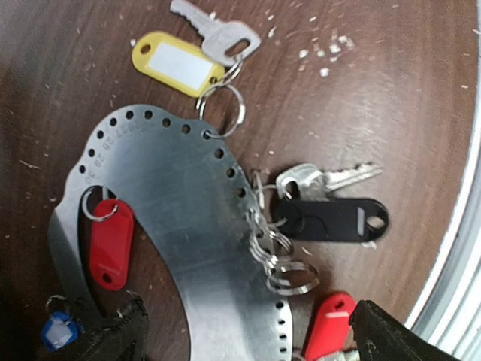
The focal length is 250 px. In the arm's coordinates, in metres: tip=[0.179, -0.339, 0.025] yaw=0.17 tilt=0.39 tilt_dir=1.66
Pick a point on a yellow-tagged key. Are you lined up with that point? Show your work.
Yellow-tagged key: at (180, 64)
Where the gripper would land: (249, 297)
Gap right in the picture ≈ -0.030 m
Gap up in the picture ≈ 0.108 m
Picture right, in the arm's axes = (cos(yaw), sin(yaw)) = (cos(0.17), sin(0.17)) = (0.986, 0.169)
Picture up, in the arm's axes = (-sin(yaw), cos(yaw)) = (-0.169, 0.986)
Move = gap right × picture right + gap up × picture up = -0.030 × (0.986, 0.169) + 0.108 × (-0.169, 0.986) = (-0.048, 0.101) m
Goal = tip + move = (0.179, -0.339) + (-0.048, 0.101) = (0.131, -0.238) m
Length of the move = √((-0.048)² + 0.101²) = 0.112 m
Lined up (within 0.02 m)? 0.112 ≥ 0.02, so no
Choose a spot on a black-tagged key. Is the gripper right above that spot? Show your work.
Black-tagged key: at (334, 217)
Where the gripper would land: (249, 297)
Gap right in the picture ≈ 0.035 m
Gap up in the picture ≈ 0.040 m
Picture right, in the arm's axes = (cos(yaw), sin(yaw)) = (cos(0.17), sin(0.17)) = (0.986, 0.169)
Picture up, in the arm's axes = (-sin(yaw), cos(yaw)) = (-0.169, 0.986)
Move = gap right × picture right + gap up × picture up = 0.035 × (0.986, 0.169) + 0.040 × (-0.169, 0.986) = (0.028, 0.045) m
Goal = tip + move = (0.179, -0.339) + (0.028, 0.045) = (0.207, -0.294) m
Length of the move = √(0.028² + 0.045²) = 0.053 m
Lined up (within 0.02 m)? 0.053 ≥ 0.02, so no
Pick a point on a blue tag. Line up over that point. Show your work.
Blue tag: at (58, 331)
Where the gripper would land: (249, 297)
Gap right in the picture ≈ -0.119 m
Gap up in the picture ≈ -0.037 m
Picture right, in the arm's axes = (cos(yaw), sin(yaw)) = (cos(0.17), sin(0.17)) = (0.986, 0.169)
Picture up, in the arm's axes = (-sin(yaw), cos(yaw)) = (-0.169, 0.986)
Move = gap right × picture right + gap up × picture up = -0.119 × (0.986, 0.169) + (-0.037) × (-0.169, 0.986) = (-0.111, -0.057) m
Goal = tip + move = (0.179, -0.339) + (-0.111, -0.057) = (0.068, -0.396) m
Length of the move = √((-0.111)² + (-0.057)²) = 0.125 m
Lined up before the move (within 0.02 m)? 0.125 ≥ 0.02, so no
